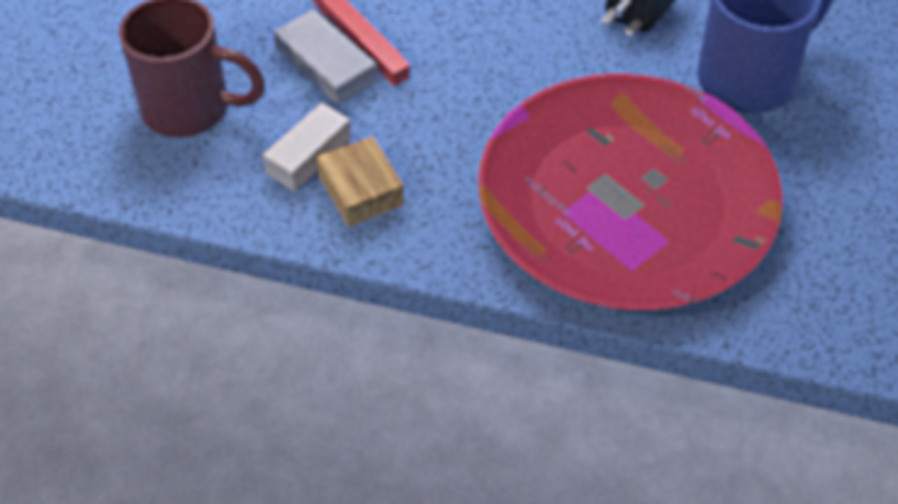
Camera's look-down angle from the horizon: 54°
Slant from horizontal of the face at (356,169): 0°
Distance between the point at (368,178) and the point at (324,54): 129 mm
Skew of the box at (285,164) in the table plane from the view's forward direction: 38°
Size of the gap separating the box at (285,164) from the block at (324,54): 19 mm
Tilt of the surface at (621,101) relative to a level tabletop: 26°
